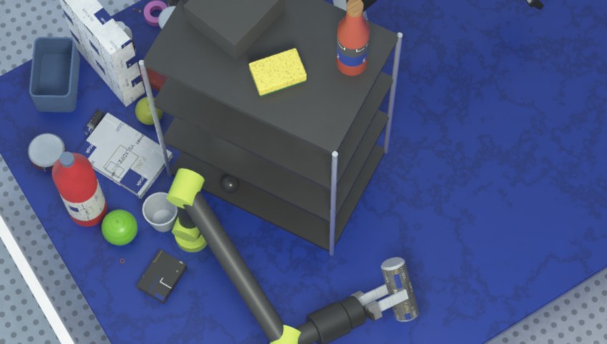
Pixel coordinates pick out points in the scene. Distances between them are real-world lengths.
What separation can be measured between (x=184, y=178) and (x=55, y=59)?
660 millimetres

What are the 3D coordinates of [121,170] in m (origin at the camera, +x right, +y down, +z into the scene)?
(-0.423, -0.004, 3.348)

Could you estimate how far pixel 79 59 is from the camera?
3.46 meters

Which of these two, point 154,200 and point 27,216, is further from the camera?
point 27,216

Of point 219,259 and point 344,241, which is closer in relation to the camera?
point 219,259

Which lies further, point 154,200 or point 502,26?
point 502,26

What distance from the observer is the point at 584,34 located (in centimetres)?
349.3

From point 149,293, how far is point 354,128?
0.64 m

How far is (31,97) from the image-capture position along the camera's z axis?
336.1cm

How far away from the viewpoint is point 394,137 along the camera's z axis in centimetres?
339.8

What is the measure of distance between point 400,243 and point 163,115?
639 mm

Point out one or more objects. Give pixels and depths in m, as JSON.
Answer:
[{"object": "bottle", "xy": [353, 40], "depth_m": 2.659}, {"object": "can", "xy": [46, 150], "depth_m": 3.353}]

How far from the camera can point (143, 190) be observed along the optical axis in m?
3.33

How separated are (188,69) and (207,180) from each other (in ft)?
1.93

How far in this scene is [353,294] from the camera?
3.12 meters

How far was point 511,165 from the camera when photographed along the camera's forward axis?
337.0 centimetres

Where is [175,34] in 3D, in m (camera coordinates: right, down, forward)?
(-0.250, -0.269, 2.829)

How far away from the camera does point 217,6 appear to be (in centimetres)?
277.9
